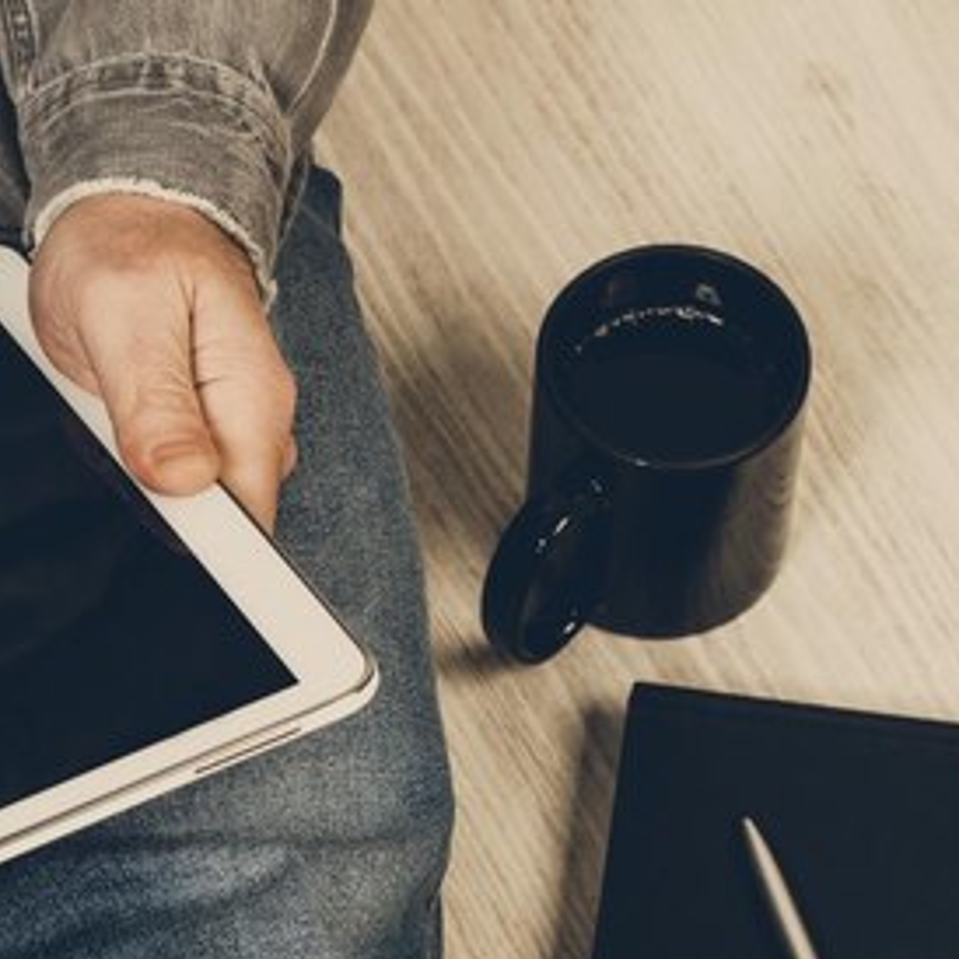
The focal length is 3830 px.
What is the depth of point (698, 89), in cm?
134.0
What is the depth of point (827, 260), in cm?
130.1
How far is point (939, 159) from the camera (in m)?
1.314
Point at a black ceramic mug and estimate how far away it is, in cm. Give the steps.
Location: (652, 453)
Endpoints: (544, 659), (726, 257)
Span in the image = sqrt((726 - 544)**2 + (659 - 257)**2) = 441 px
Real span ~ 13.2 cm
Distance = focal length * real span / span in the image = 3830 * 13.2 / 441 = 114.6 cm
